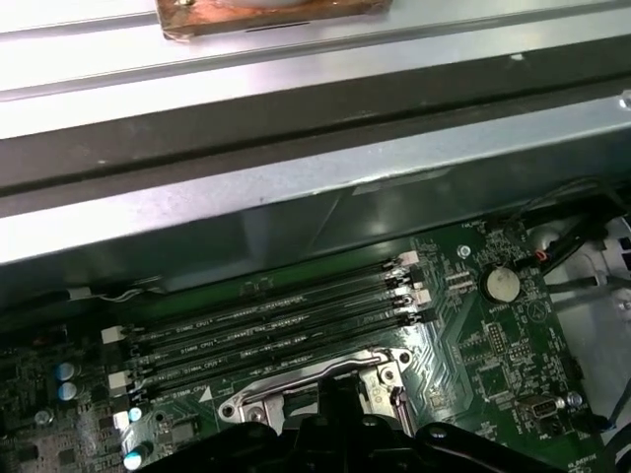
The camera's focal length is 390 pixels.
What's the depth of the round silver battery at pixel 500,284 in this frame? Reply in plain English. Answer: Its depth is about 22.0 cm.
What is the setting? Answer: Inside an open metal computer chassis
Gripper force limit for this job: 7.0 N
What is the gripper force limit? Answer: 7.0 N
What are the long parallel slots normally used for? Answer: Holding memory modules
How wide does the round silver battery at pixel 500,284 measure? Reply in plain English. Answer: 2.1 cm wide.
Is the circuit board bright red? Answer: No, the circuit board is green.
